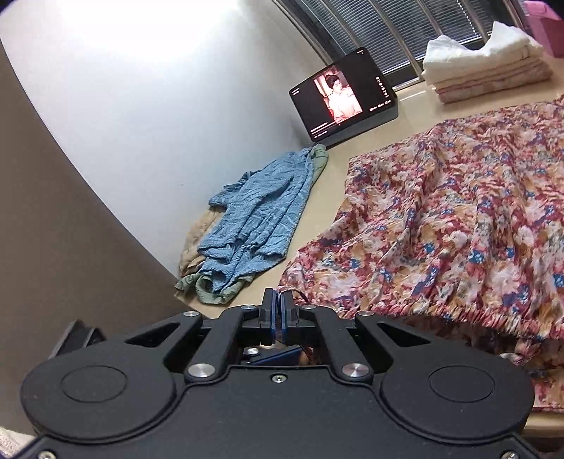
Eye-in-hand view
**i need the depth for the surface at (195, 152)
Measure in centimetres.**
60.5 cm

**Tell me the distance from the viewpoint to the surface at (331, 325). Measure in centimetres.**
8.3 cm

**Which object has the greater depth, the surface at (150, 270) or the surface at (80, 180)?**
the surface at (150, 270)

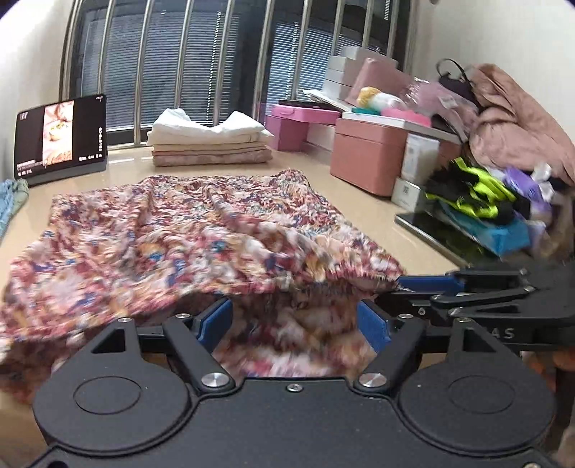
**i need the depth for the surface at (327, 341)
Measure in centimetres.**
16.4 cm

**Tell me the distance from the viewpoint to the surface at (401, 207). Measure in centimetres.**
44.7 cm

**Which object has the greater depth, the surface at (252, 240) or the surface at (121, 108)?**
the surface at (121, 108)

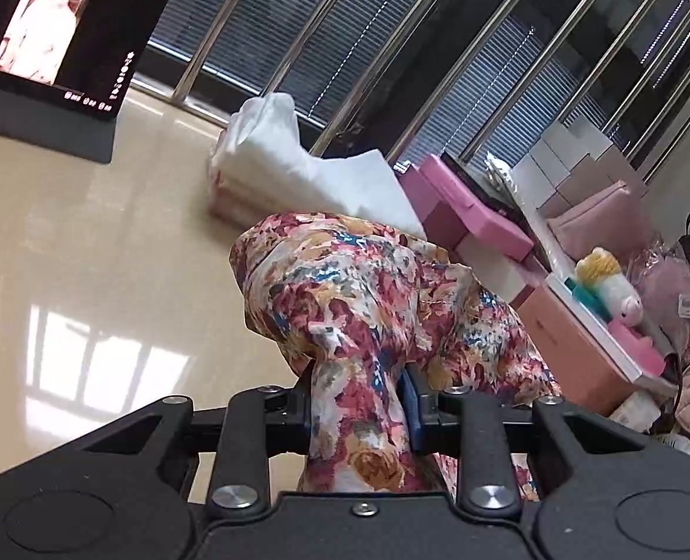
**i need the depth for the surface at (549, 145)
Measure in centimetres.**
74.6 cm

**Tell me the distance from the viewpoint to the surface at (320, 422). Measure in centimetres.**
9.9 cm

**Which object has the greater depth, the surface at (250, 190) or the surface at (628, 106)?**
the surface at (628, 106)

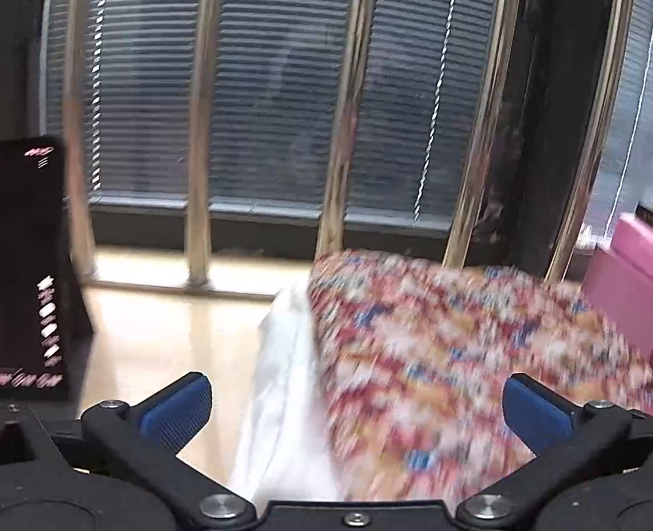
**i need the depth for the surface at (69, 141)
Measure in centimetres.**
37.8 cm

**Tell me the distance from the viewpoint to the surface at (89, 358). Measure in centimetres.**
33.2 cm

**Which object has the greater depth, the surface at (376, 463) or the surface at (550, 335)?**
the surface at (550, 335)

